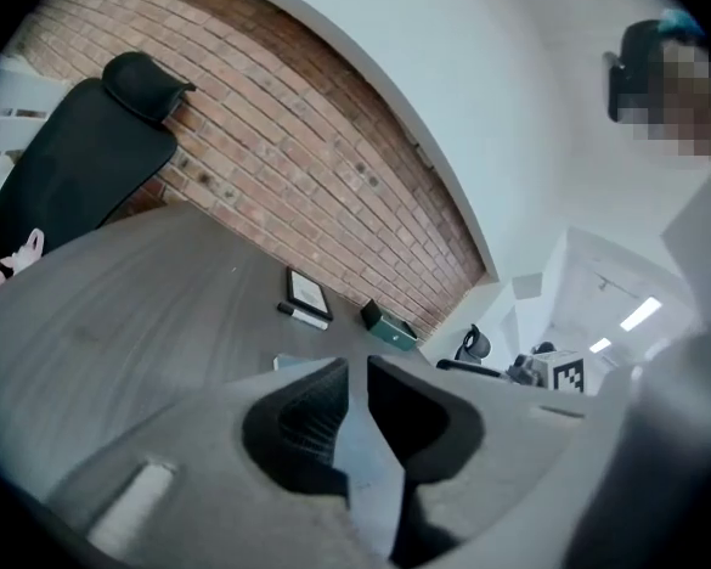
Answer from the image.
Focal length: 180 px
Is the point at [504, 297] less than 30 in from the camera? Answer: No.
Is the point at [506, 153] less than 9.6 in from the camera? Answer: No.
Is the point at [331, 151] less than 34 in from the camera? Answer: Yes.
